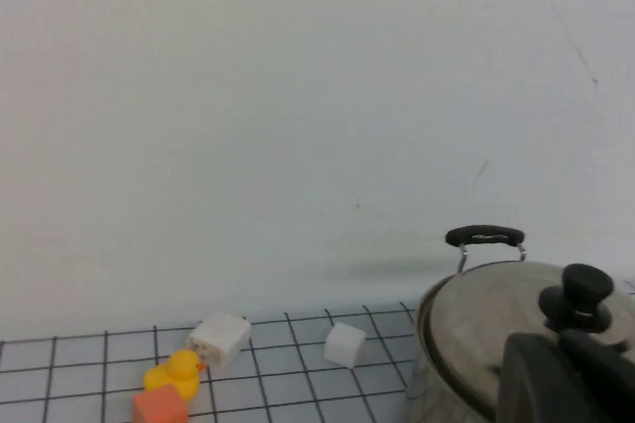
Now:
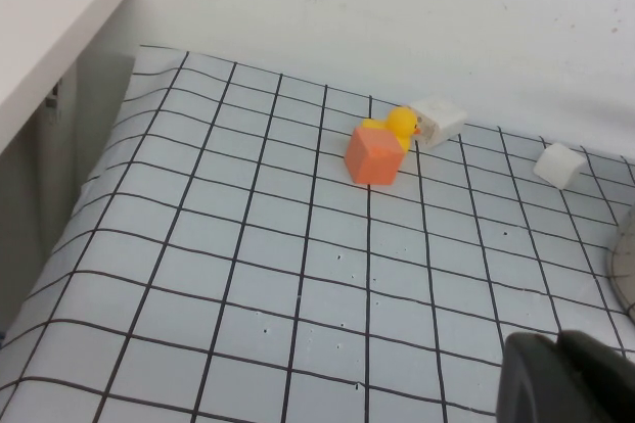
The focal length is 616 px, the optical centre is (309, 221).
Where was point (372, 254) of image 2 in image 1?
out of view
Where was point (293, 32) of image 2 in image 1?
[56, 294]
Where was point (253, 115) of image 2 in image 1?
[26, 407]
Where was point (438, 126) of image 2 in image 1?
[222, 351]
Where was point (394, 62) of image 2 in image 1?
[167, 290]
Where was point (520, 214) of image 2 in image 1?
[318, 417]
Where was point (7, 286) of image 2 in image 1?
out of view
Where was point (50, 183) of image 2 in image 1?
out of view
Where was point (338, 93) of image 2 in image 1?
[120, 338]
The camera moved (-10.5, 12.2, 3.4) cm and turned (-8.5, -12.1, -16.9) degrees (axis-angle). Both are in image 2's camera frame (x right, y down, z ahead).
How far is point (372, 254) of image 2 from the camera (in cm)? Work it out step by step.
Same point in image 1: out of view, so can't triangulate
Depth ≈ 48.3 cm
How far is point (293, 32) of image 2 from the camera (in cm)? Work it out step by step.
Same point in image 1: (56, 294)
Lens distortion: small
Without the rotation = (56, 294) rotated by (8.5, 12.1, 16.9) degrees = (200, 148)
Parallax in y = 148 - 32 = 116 px
Pixels from centre = 148 - 221 = -73 px
Depth = (focal length * move down - pixels from centre * move ahead) / parallax = (616 * 12.2 - (-73) * 3.4) / 116 = (7515.2 - (-248.2)) / 116 = 7763.4 / 116 = 66.9 cm
